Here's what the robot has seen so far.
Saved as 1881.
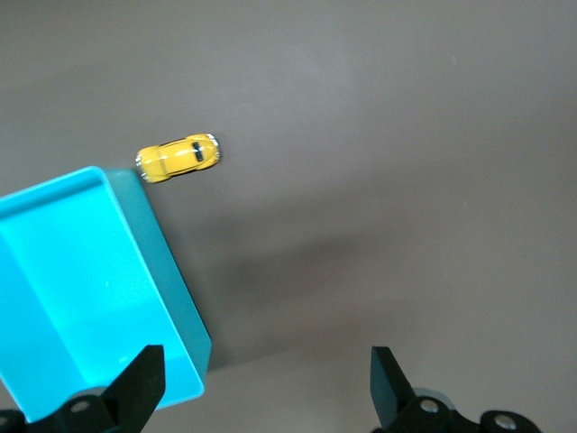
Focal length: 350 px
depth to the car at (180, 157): 467mm
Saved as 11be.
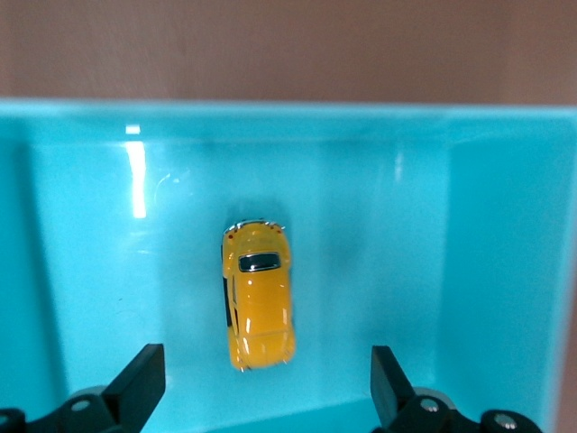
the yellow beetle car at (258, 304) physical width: 41mm
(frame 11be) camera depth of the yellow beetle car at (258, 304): 213mm
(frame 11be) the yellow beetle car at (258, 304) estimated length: 93mm
